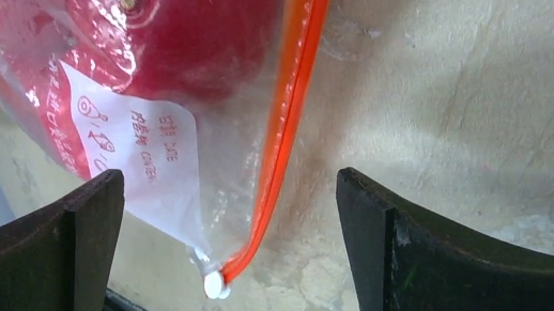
[request] With y measured upward from the image's bottom edge, is the y of the printed label at (124, 137) less than the y of the orange zip strip at (307, 30)?
[reply] yes
[request] Would cropping away the right half of this picture keep the printed label at (124, 137) in view?
[reply] yes
[request] From which side should air be blown at the zip-top bag at (164, 197) to move it away from the photo's middle, right or left?
[reply] right
[request] Would a coin placed midway between the printed label at (124, 137) and the orange zip strip at (307, 30) be on the left of the orange zip strip at (307, 30) in the photo?
[reply] yes
